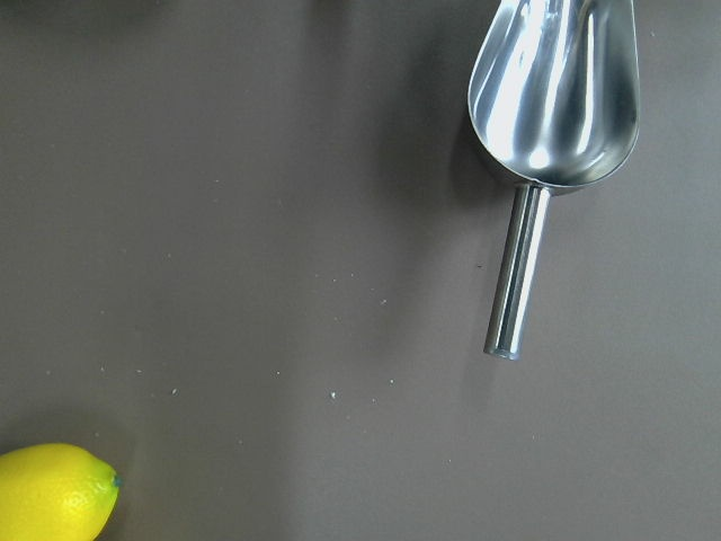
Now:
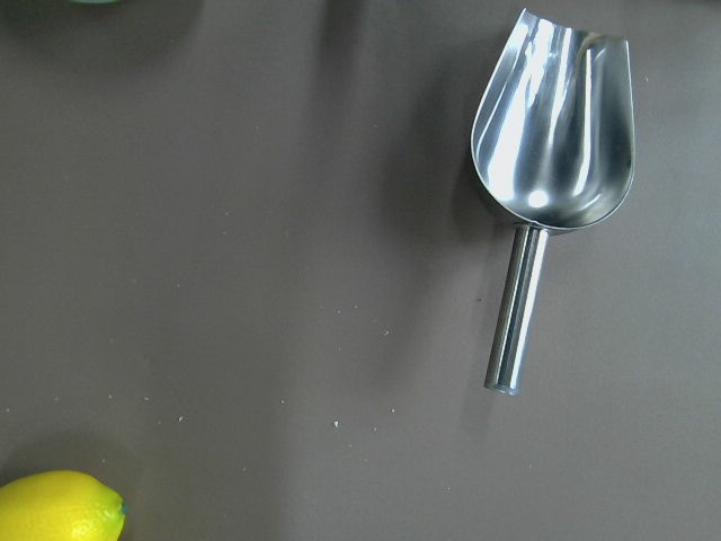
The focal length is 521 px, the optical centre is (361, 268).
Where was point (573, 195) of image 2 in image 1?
[576, 154]
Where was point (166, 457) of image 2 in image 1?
[160, 430]
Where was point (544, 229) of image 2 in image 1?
[545, 188]
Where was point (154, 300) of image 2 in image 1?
[145, 270]
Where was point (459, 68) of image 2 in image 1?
[456, 25]
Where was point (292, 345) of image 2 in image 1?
[287, 315]
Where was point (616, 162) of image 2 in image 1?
[621, 118]
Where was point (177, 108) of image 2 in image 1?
[164, 72]
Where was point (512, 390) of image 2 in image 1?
[512, 355]
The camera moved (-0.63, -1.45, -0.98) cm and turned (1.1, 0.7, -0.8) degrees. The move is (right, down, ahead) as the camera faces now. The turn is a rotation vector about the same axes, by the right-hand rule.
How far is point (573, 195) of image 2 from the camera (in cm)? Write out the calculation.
Match in image 1: (576, 154)
Lens distortion: small
With the camera's turn undone = (576, 154) rotated by (-1.1, -0.7, 0.8) degrees = (569, 168)
Shift in y = 168 - 195 = -27 px
Pixels from centre = 168 - 268 = -100 px
Depth = (focal length * move down - pixels from centre * move ahead) / shift = (521 * (-1.45) - (-100) * (-0.98)) / (-27) = (-755.45 - 98) / (-27) = -853.45 / (-27) = 31.6 cm
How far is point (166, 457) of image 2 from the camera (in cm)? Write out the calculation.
Match in image 1: (160, 430)
Lens distortion: small
With the camera's turn undone = (160, 430) rotated by (-1.1, -0.7, 0.8) degrees = (149, 439)
Shift in y = 439 - 457 = -18 px
Pixels from centre = 439 - 268 = 171 px
Depth = (focal length * move down - pixels from centre * move ahead) / shift = (521 * (-1.45) - 171 * (-0.98)) / (-18) = (-755.45 - (-167.58)) / (-18) = -587.87 / (-18) = 32.7 cm
